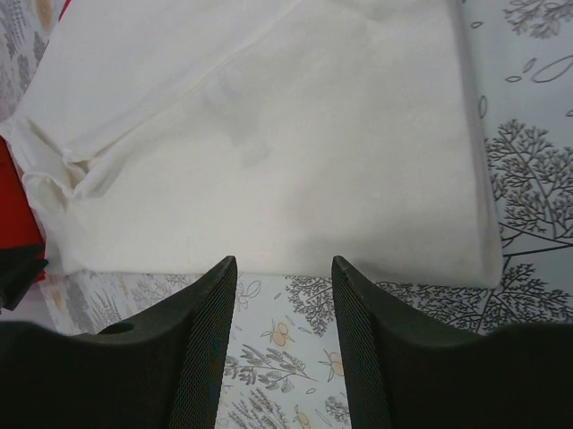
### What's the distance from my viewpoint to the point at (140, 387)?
approx. 5.6 cm

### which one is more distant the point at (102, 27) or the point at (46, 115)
the point at (46, 115)

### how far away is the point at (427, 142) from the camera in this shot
approx. 13.4 cm

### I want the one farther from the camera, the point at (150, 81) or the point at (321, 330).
the point at (150, 81)

